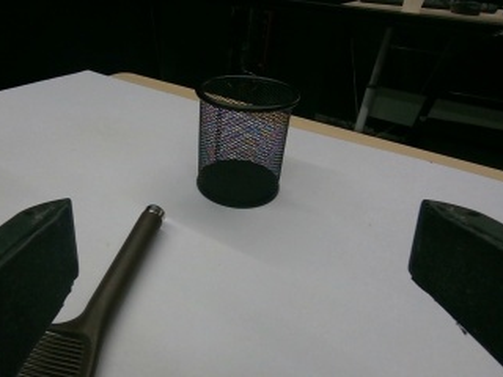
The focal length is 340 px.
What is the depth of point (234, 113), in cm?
26.6
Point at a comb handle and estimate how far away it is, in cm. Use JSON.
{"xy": [115, 277], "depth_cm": 22.2}
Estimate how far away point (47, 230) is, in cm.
7.0
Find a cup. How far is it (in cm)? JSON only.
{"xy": [244, 140], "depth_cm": 27.8}
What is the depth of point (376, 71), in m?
1.50
